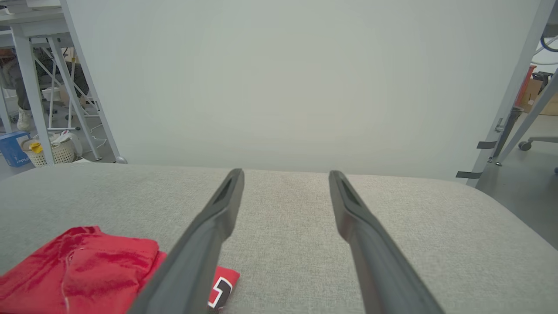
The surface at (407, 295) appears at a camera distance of 5.4 centimetres.
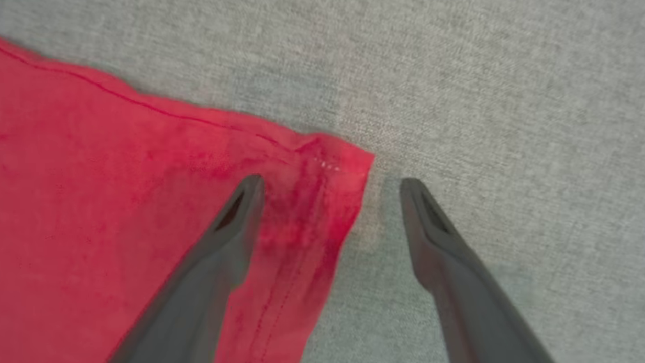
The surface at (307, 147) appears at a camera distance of 10.9 centimetres.
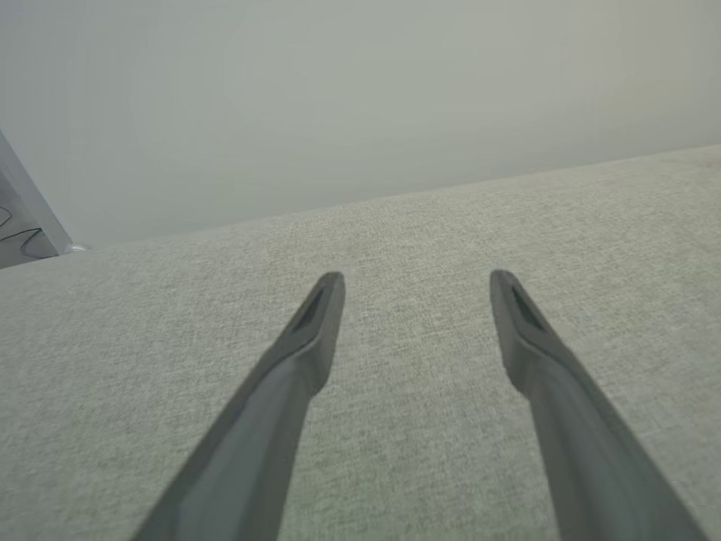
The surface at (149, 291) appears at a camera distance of 19.3 centimetres.
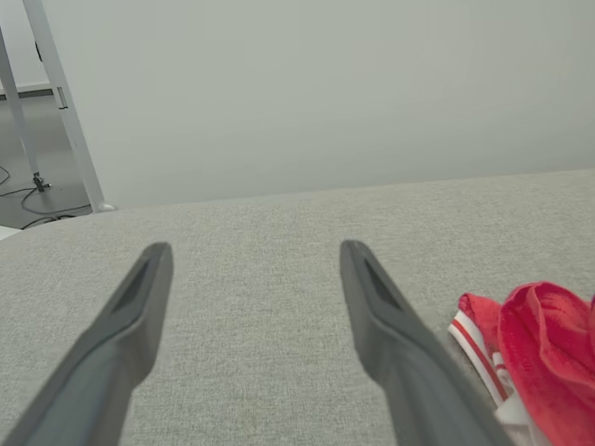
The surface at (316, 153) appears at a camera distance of 58.9 centimetres.
